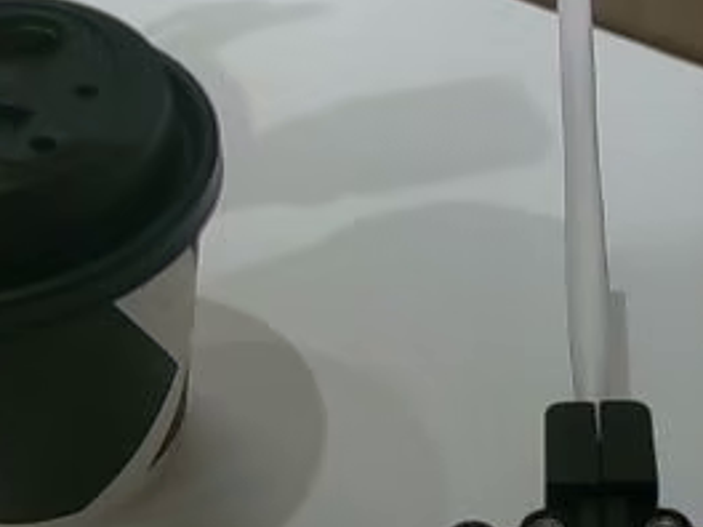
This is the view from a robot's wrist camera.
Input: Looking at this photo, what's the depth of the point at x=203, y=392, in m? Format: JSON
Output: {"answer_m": 0.26}
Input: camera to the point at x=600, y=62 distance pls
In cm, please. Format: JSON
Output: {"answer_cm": 35}
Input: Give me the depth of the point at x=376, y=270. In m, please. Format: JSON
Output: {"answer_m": 0.29}
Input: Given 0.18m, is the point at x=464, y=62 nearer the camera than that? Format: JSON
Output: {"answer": false}
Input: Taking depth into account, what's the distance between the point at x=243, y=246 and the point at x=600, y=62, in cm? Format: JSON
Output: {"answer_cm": 14}
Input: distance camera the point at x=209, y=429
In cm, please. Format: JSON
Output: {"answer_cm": 25}
